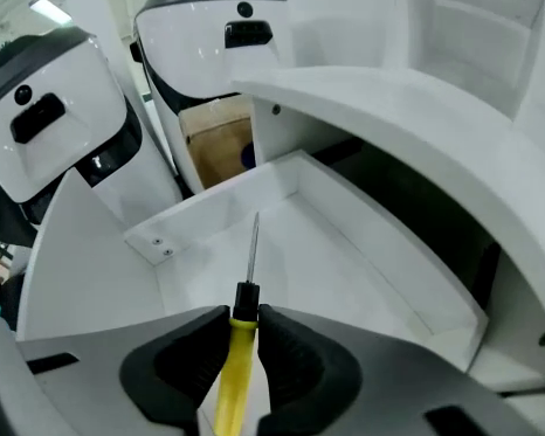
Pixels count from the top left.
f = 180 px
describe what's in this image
A gripper holds a yellow-handled screwdriver pointing into an empty open white drawer under a curved white surface, with white machines with black details and a cardboard box behind.
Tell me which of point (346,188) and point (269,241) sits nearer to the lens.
point (346,188)
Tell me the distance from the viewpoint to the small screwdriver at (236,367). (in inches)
~3.8 in
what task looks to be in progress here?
The gripper seems to be putting a screwdriver into an open drawer or taking it out.
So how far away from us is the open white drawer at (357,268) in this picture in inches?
~9.9 in
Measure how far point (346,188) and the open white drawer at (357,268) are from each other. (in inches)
~4.6 in
